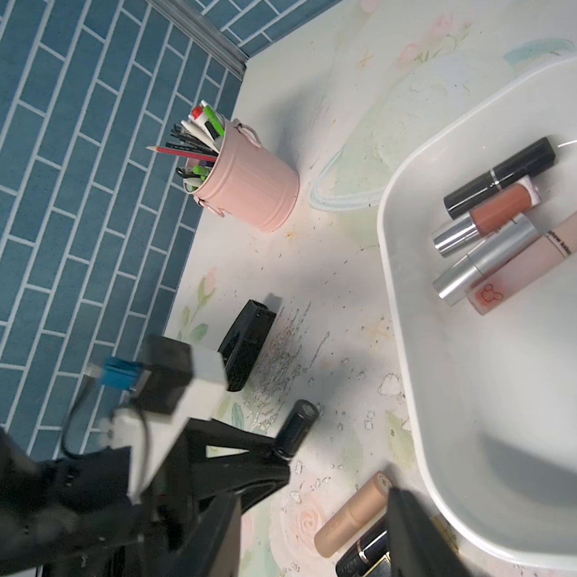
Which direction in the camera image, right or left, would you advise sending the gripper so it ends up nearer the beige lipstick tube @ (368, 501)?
right
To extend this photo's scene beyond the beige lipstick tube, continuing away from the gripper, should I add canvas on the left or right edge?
right
